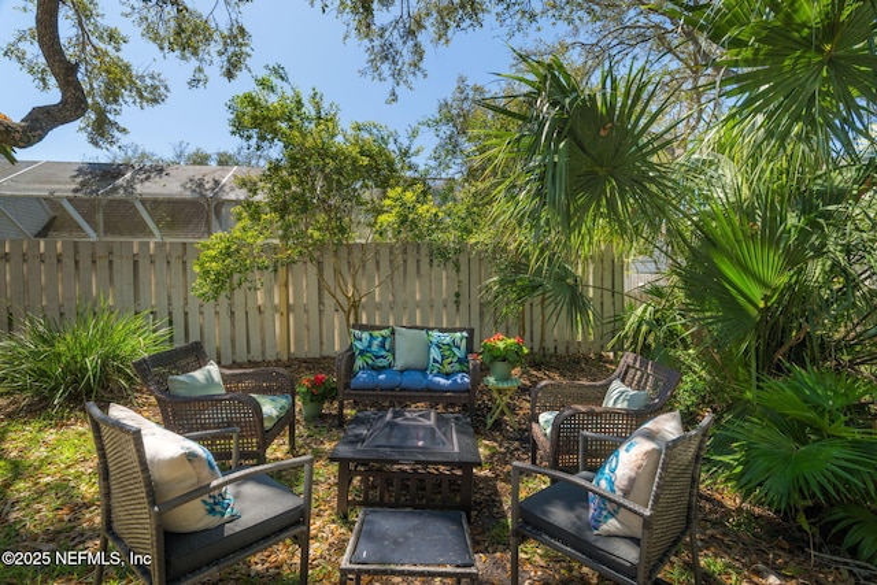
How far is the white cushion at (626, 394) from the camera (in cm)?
290.8
